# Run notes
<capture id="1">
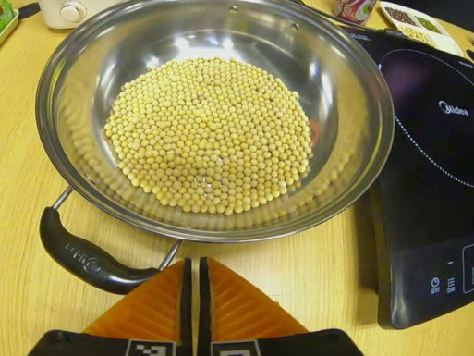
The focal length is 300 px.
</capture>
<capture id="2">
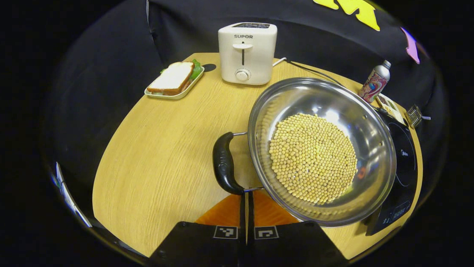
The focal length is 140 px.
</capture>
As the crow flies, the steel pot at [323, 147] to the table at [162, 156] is 28 cm.
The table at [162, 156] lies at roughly 21 cm from the camera.
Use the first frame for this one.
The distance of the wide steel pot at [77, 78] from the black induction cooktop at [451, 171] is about 32 cm.
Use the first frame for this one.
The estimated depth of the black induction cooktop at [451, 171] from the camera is 20 cm.
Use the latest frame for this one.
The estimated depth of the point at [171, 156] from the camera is 21 cm.
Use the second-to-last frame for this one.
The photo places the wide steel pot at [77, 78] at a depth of 19 cm.
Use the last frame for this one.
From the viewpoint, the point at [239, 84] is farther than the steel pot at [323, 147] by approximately 11 cm.
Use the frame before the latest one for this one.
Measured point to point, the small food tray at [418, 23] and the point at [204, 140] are 48 cm apart.
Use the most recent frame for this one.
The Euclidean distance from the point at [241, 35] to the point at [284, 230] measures 30 cm.
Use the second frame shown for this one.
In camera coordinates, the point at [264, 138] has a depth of 21 cm.
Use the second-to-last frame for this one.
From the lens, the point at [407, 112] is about 23 cm away.
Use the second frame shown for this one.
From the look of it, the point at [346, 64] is 38 cm from the camera.
